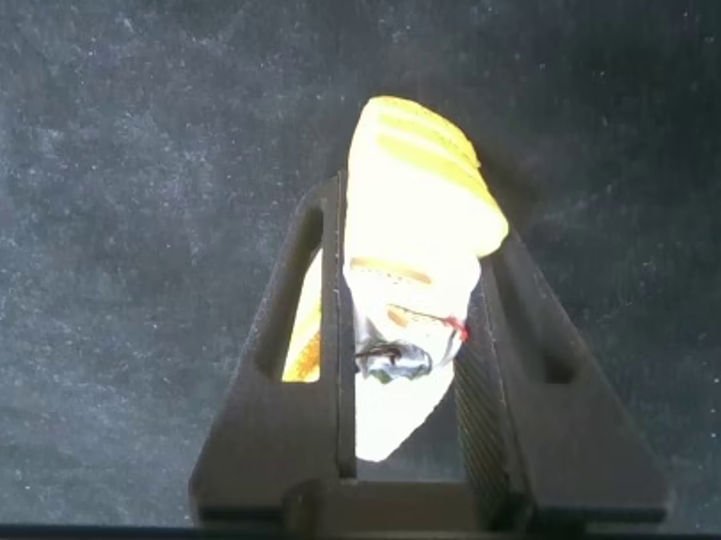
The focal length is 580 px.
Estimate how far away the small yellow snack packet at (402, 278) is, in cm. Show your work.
Actual size ≈ 2.1 cm
Edges: (344, 276), (476, 281)
Size in pixels = sqrt((476 - 344)^2 + (281 - 276)^2) = 132 px
Distance from the camera = focal length * actual size / size in pixels = 580 * 2.1 / 132 = 9.2 cm
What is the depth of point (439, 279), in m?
0.090
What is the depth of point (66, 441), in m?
0.170
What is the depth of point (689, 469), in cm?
15.8
